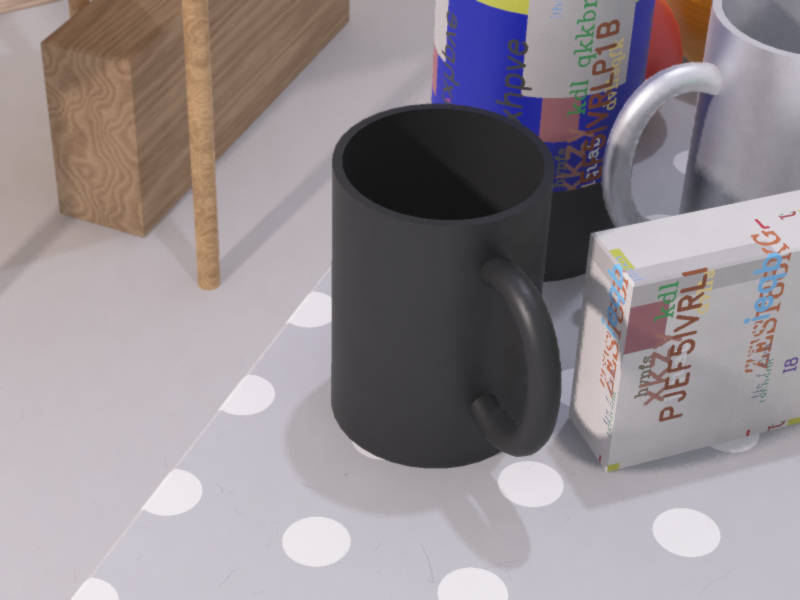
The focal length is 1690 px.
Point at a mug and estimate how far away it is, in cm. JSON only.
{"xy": [442, 287], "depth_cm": 49.6}
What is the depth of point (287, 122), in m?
2.373
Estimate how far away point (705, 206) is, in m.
0.591
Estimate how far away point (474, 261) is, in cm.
49.1
